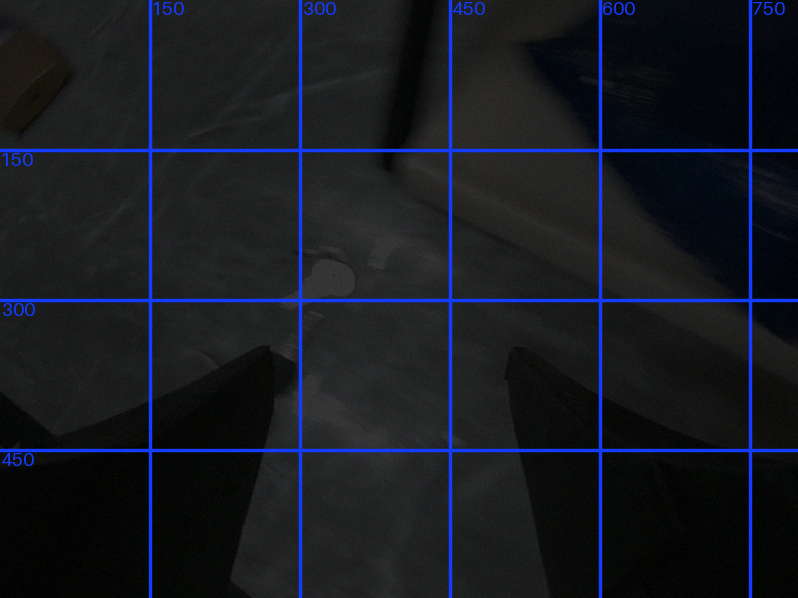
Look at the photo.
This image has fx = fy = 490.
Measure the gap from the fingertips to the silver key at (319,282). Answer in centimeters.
Approximately 15.0 centimetres.
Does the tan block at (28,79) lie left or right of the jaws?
Left.
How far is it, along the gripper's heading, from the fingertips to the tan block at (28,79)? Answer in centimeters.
Approximately 25.9 centimetres.
